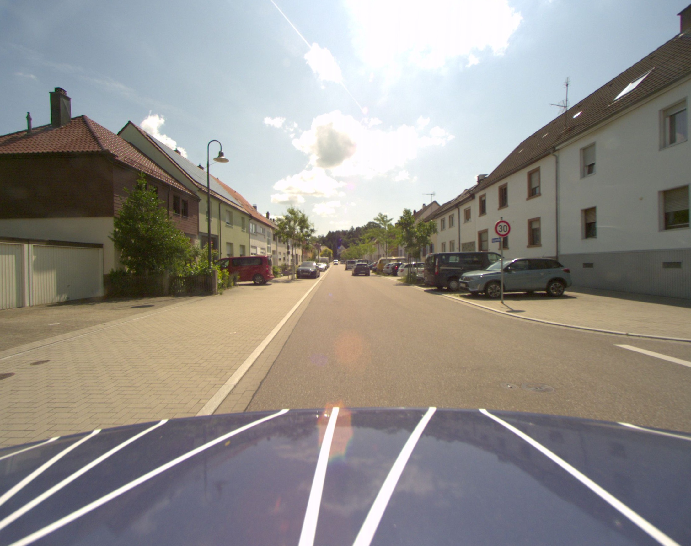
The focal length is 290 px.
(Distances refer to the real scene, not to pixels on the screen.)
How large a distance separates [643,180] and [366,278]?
18.9 metres

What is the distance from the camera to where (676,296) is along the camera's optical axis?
10.6m

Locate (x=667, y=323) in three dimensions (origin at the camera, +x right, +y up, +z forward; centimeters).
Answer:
(812, -126, 752)

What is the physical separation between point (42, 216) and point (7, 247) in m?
4.63

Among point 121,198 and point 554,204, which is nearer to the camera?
point 121,198

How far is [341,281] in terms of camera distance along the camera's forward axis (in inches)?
961

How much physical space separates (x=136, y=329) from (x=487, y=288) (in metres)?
11.6

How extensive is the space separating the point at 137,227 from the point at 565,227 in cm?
2138

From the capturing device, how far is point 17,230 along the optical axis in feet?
40.5

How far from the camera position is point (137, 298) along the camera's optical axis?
486 inches

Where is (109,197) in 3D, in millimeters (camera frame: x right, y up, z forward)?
(-10513, 3381, 12277)

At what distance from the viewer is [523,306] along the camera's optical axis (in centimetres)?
1040

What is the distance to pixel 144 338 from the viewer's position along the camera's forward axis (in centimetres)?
611

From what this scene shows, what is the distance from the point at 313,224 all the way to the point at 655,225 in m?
19.6

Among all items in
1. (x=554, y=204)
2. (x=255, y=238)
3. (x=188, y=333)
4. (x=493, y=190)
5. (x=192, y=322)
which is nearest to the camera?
(x=188, y=333)

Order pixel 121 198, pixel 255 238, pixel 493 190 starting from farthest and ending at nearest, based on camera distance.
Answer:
pixel 255 238
pixel 493 190
pixel 121 198

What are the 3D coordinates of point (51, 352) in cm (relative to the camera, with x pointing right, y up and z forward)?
(-541, -145, 512)

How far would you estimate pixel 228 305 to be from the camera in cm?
1067

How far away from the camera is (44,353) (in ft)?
16.6

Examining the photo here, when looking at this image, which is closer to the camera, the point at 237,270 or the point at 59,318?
the point at 59,318

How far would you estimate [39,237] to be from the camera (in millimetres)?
12369

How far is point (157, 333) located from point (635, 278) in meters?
17.0

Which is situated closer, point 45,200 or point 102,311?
point 102,311
